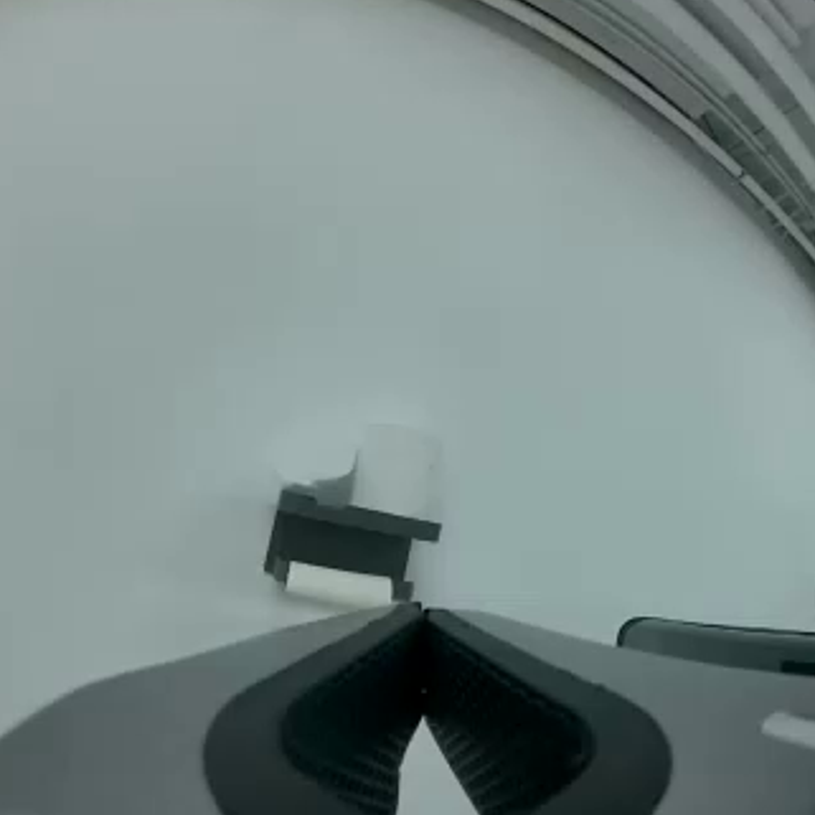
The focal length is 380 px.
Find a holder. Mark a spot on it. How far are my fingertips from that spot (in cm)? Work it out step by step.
Where the fingertips would meet: pixel (447, 601), depth ≈ 11.0 cm
Holder: pixel (349, 539), depth ≈ 45.4 cm
Ahead = object depth − fingertip depth = 45.4 − 11.0 = 34.4 cm
Right of the fingertips ≈ -9.7 cm
Down from the fingertips ≈ 8.7 cm
Total distance = √(ahead² + right² + down²) = √(34.4² + (-9.7)² + 8.7²) = 36.8 cm
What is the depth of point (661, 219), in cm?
85.3
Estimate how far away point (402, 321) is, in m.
0.538
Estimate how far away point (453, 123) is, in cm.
65.7
